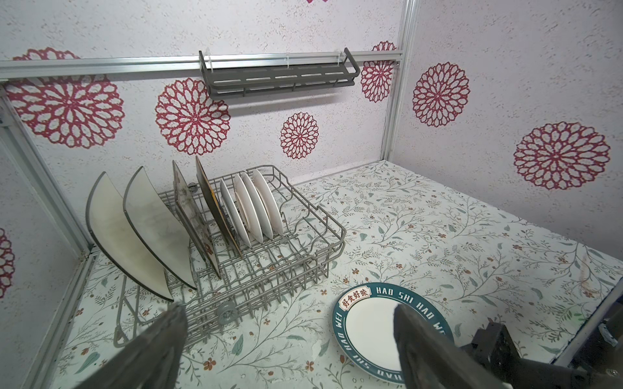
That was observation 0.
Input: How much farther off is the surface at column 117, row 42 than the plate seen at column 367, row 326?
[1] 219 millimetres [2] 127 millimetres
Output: 2
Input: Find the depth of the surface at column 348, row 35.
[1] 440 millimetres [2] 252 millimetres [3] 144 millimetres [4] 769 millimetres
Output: 4
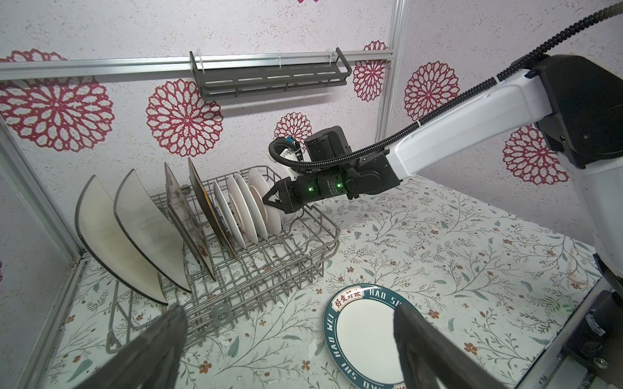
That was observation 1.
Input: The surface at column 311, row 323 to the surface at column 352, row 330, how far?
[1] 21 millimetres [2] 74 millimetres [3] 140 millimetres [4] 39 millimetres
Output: 2
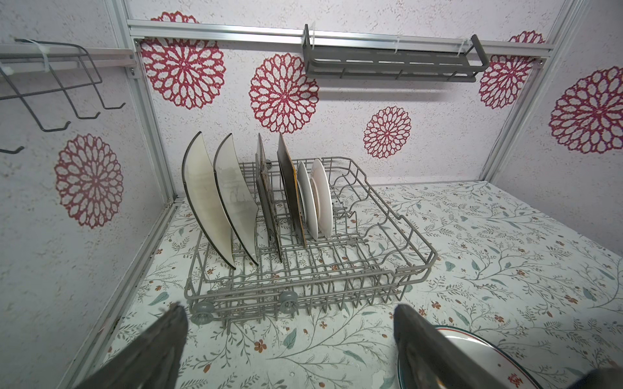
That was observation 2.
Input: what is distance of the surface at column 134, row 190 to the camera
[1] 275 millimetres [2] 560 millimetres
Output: 2
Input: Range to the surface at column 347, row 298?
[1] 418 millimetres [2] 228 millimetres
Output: 1
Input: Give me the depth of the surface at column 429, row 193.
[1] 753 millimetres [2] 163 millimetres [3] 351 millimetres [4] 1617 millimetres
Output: 1
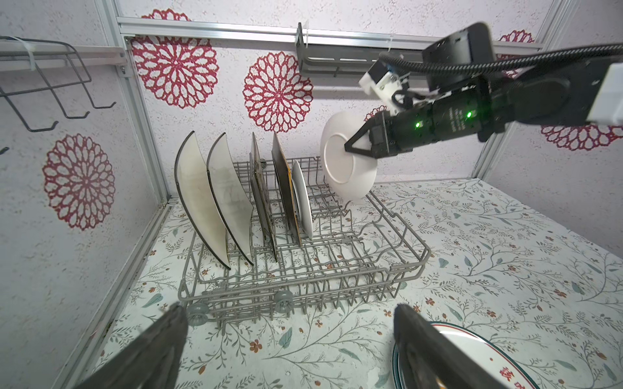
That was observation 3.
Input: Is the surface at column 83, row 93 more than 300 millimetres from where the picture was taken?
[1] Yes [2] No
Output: 1
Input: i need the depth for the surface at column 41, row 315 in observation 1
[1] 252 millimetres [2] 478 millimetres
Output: 2
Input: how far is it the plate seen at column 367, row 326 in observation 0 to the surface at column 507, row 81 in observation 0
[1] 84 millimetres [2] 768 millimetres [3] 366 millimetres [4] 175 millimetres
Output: 2
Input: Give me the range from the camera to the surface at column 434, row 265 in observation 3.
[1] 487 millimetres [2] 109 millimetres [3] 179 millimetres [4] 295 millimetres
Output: 1
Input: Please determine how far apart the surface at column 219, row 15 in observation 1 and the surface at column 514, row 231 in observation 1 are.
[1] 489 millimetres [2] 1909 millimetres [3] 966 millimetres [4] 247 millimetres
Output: 3
